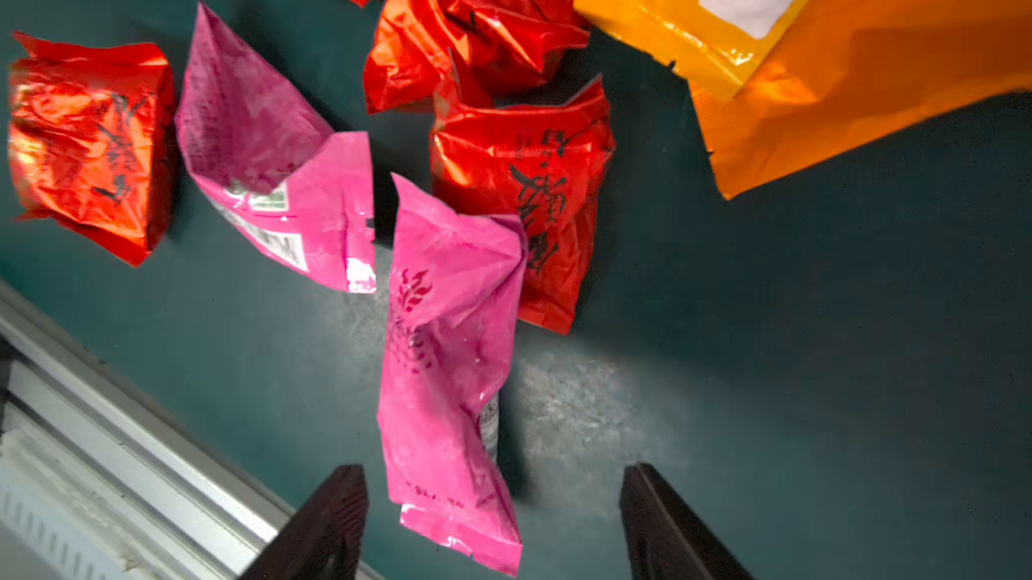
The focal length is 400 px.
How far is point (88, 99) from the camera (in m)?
0.177
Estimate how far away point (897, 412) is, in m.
0.136
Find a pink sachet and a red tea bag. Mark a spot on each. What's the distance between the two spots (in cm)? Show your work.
Pink sachet: at (266, 190), depth ≈ 14.7 cm
Red tea bag: at (93, 99), depth ≈ 17.7 cm
Offset across the image ≈ 10.3 cm
Depth offset = 17.7 - 14.7 = 3.0 cm
Straight-line distance = √(offset across the image² + depth offset²) = √(10.3² + 3.0²) = 10.7 cm
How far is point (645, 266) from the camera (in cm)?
15.2
